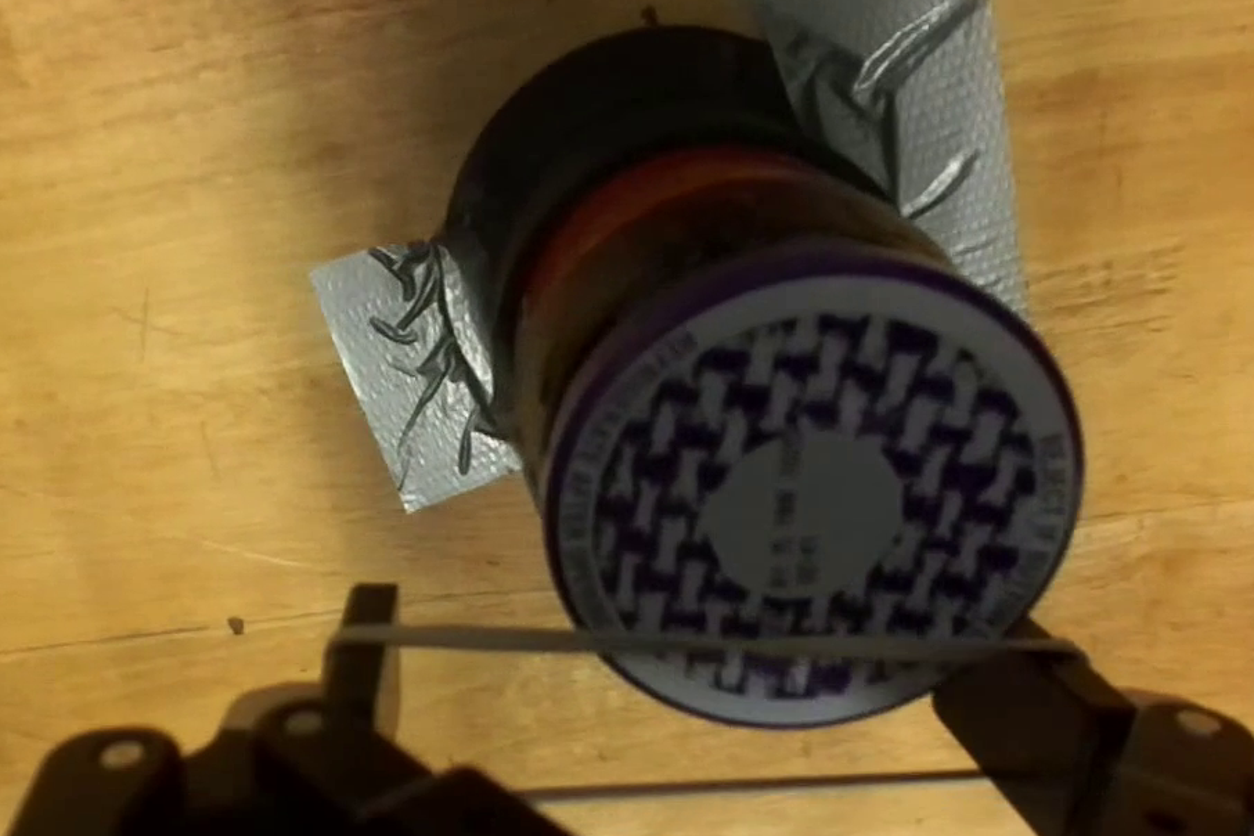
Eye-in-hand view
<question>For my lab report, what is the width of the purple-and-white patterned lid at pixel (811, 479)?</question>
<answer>I'd estimate 0.063 meters.</answer>
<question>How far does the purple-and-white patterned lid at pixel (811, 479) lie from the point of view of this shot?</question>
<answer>Roughly 0.125 meters.</answer>
